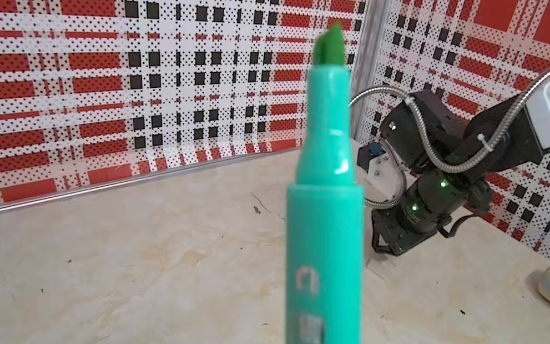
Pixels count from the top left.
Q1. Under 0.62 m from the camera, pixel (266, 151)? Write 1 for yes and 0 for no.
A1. 0

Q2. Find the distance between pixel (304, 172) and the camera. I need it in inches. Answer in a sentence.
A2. In this image, the depth of pixel (304, 172) is roughly 2.5 in.

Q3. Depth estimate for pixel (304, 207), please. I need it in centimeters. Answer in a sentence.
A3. The range from the camera to pixel (304, 207) is 6.1 cm.

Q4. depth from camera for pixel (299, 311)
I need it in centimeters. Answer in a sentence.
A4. The camera sees pixel (299, 311) at a depth of 6.0 cm.

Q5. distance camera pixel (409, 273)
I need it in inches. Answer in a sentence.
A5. Pixel (409, 273) is at a depth of 20.5 in.

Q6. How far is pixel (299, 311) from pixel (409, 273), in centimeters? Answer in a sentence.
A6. The vector from pixel (299, 311) to pixel (409, 273) has a length of 51.3 cm.

